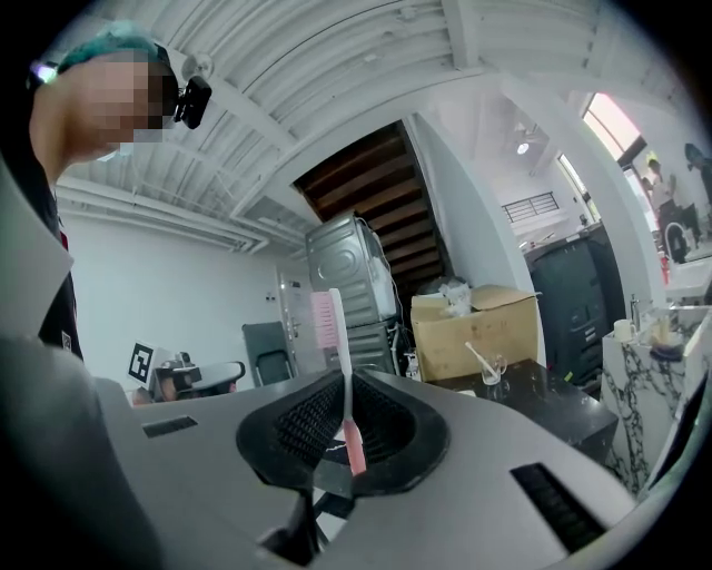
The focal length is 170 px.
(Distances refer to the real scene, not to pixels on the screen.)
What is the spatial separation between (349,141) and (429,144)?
720 millimetres

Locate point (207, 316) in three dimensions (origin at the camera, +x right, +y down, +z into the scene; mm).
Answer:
(-1738, 382, 1572)

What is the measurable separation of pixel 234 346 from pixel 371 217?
235.3cm

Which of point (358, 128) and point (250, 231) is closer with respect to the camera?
point (358, 128)

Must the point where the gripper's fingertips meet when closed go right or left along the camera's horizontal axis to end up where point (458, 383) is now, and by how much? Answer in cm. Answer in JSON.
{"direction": "right", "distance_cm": 42.7}

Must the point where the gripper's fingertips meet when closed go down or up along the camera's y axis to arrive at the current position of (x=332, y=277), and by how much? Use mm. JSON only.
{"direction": "up", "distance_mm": 100}

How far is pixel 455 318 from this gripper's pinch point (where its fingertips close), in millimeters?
680

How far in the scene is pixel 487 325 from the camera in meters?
0.569

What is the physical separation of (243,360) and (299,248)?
2.047 m

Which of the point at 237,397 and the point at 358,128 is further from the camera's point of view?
the point at 358,128

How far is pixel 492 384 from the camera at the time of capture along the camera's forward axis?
45.6 centimetres

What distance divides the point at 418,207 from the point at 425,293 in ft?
3.475

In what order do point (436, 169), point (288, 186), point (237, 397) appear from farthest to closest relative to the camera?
1. point (288, 186)
2. point (436, 169)
3. point (237, 397)

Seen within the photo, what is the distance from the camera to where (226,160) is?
120.5 cm

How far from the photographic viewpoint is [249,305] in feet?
7.002

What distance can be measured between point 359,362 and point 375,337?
21.2 centimetres

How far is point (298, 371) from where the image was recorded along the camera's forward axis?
2.378 m

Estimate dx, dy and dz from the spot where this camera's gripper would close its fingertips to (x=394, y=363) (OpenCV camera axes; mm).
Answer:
(248, 446, 880)

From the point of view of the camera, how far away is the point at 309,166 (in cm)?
139.9

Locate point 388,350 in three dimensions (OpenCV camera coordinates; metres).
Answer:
(0.207, 0.417, 1.011)

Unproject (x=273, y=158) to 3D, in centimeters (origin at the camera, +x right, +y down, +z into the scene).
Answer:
(-85.1, -128.9, 138.6)

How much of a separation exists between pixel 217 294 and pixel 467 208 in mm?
2769

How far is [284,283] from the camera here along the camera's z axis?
2844 mm

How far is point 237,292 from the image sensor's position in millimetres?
2030

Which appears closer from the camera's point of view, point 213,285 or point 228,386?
point 228,386

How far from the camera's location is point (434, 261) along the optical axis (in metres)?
2.363

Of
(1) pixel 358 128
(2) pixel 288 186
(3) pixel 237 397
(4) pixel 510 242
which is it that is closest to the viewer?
(3) pixel 237 397
